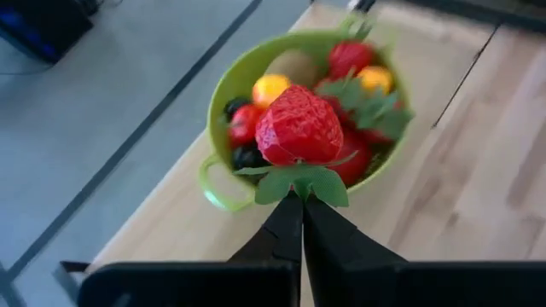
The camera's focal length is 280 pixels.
Between the red strawberry at <299, 128> and the green bowl, the greater distance from the camera belongs to the green bowl.
The red strawberry at <299, 128> measures 0.030 metres across.
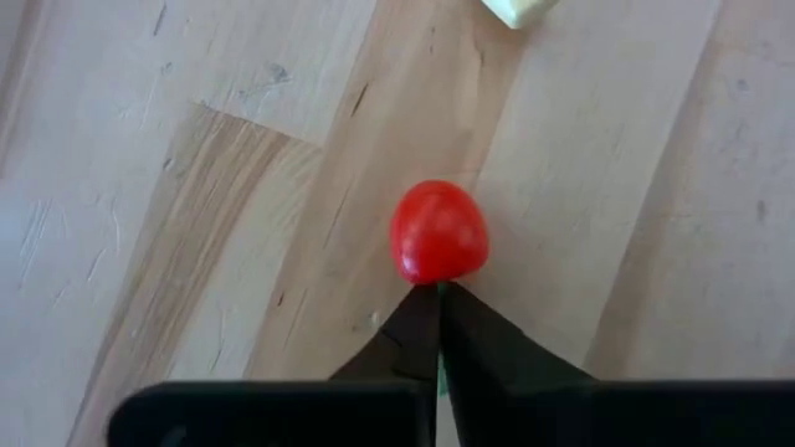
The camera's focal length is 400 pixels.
The small red fruit measures 0.024 metres across.
